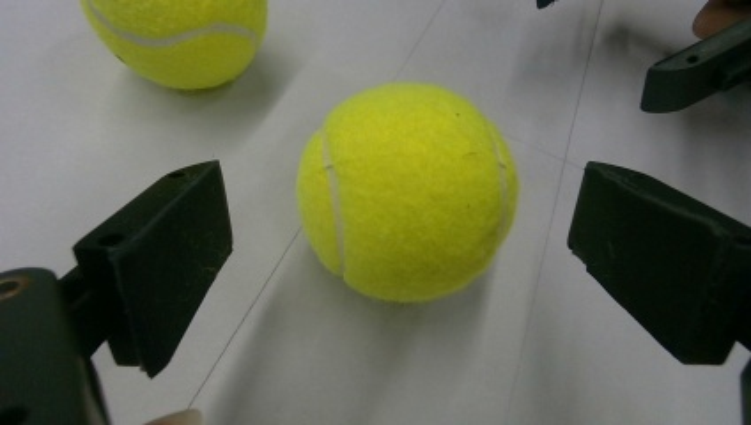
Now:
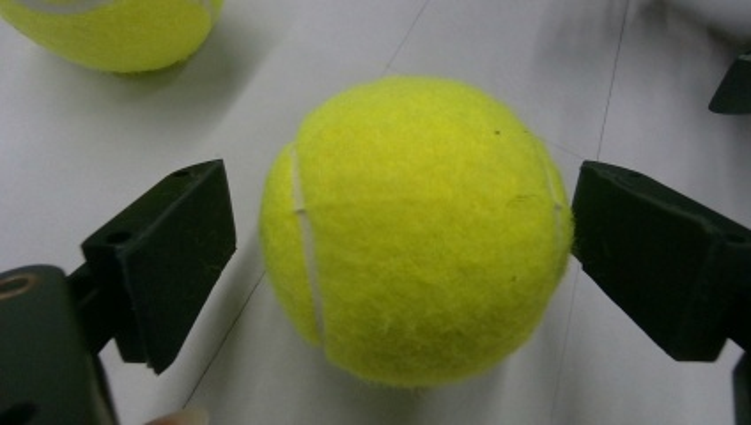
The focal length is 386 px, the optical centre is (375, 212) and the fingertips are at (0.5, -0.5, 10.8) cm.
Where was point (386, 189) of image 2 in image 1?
[383, 147]
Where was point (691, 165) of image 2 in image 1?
[647, 161]
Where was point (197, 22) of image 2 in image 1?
[246, 50]
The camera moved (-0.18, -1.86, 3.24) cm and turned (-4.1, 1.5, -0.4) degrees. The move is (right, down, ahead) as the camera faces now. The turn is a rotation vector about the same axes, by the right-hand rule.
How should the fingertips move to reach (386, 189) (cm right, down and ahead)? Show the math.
Match in image 1: (383, 147)
Lens distortion: small
Without the rotation = (383, 147) rotated by (4.1, -1.5, 0.4) degrees = (373, 118)
Parallax in y = 118 - 189 = -71 px
Pixels from centre = 118 - 212 = -94 px
Depth = (focal length * move down - pixels from centre * move ahead) / parallax = (386 * (-1.86) - (-94) * 3.24) / (-71) = (-717.96 - (-304.56)) / (-71) = -413.4 / (-71) = 5.8 cm
Right of the camera = (x - centre x) * depth / focal length = (386 - 375) * 5.8 / 386 = 0.2 cm
Down from the camera = (y - centre y) * depth / focal length = (189 - 212) * 5.8 / 386 = -0.3 cm
Offset = (right, down, depth) - fingertips = (0.2, -0.3, 5.8) - (0.5, -0.5, 10.8) = (-0.3, 0.2, -5.0) cm
Would the fingertips close on that exact spot? maybe
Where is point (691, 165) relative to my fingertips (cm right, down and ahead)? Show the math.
Match in image 1: (647, 161)
Lens distortion: small
Without the rotation = (647, 161) rotated by (4.1, -1.5, 0.4) degrees = (636, 136)
Parallax in x = 636 - 691 = -55 px
Pixels from centre = 636 - 375 = 261 px
Depth = (focal length * move right - pixels from centre * move ahead) / parallax = (386 * (-0.18) - 261 * 3.24) / (-55) = (-69.48 - 845.64) / (-55) = -915.12 / (-55) = 16.6 cm
Right of the camera ≈ 13.8 cm
Down from the camera ≈ -2.1 cm
Offset = (right, down, depth) - fingertips = (13.8, -2.1, 16.6) - (0.5, -0.5, 10.8) = (13.3, -1.6, 5.8) cm
Would the fingertips close on that exact spot? no
